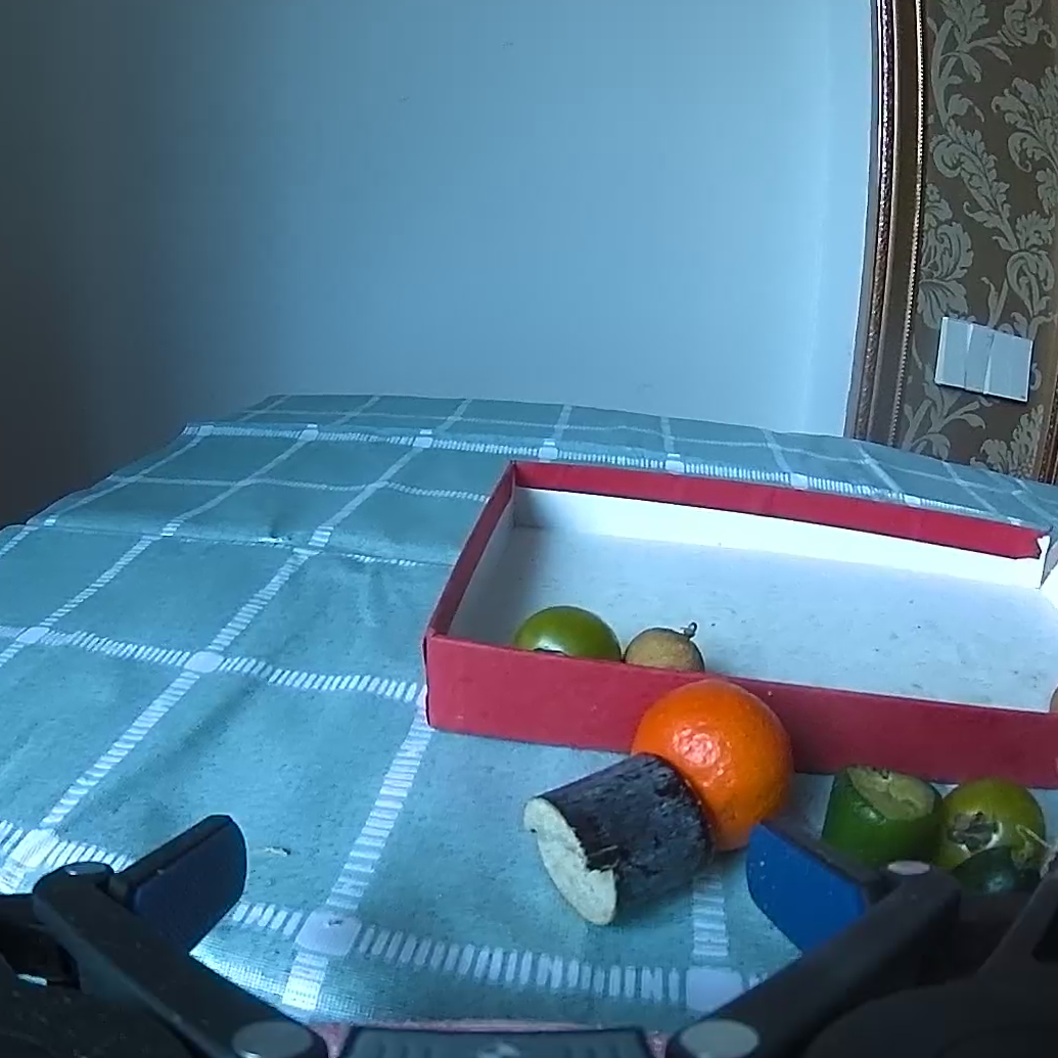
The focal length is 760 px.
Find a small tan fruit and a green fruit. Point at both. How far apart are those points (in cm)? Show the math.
Small tan fruit: pixel (658, 647), depth ≈ 23.5 cm
Green fruit: pixel (579, 633), depth ≈ 23.6 cm
Difference in the image plane ≈ 2.5 cm
Depth difference = 23.6 − 23.5 = 0.1 cm
Total distance = √(difference in the image plane² + depth difference²) = √(2.5² + 0.1²) = 2.5 cm
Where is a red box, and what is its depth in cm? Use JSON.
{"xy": [930, 633], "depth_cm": 31.0}
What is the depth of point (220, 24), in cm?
62.0
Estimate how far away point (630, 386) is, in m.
0.878
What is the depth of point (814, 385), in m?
0.883
